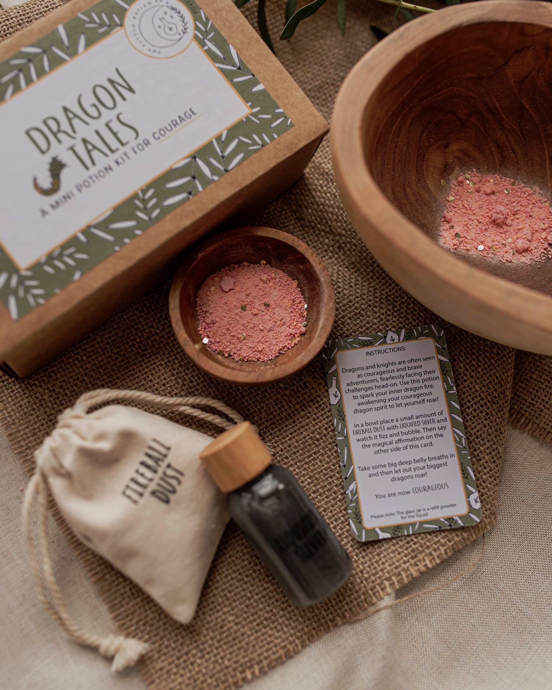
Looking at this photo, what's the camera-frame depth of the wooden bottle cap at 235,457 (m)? 0.272 meters
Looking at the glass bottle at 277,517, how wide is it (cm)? 3.0 centimeters
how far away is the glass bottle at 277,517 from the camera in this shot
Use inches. 10.9 inches
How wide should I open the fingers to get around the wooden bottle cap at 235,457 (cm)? 2.5 centimeters
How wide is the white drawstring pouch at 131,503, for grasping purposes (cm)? 8.3 centimeters
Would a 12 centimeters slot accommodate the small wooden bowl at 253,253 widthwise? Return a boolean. True
